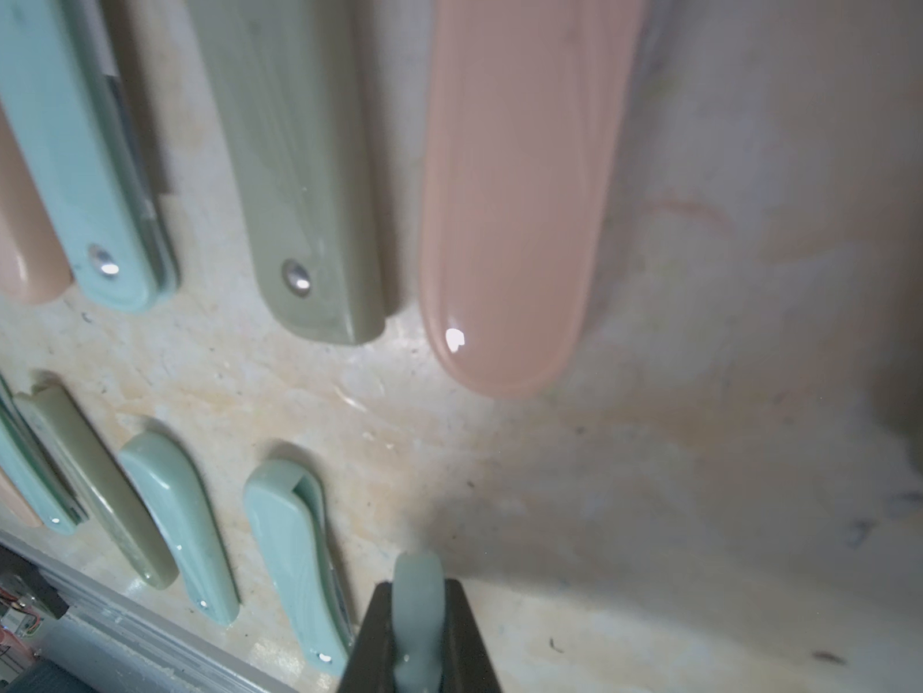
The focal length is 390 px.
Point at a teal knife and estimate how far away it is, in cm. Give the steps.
Pixel: (418, 573)
Endpoints: (391, 621), (445, 621)
Span in the image = 445 - 391 = 54 px
True span ≈ 1.1 cm
Depth = focal length · true span / span in the image = 390 · 1.1 / 54 = 7.9 cm
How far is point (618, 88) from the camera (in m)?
0.040
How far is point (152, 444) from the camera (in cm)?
12.0
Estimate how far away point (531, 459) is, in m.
0.072
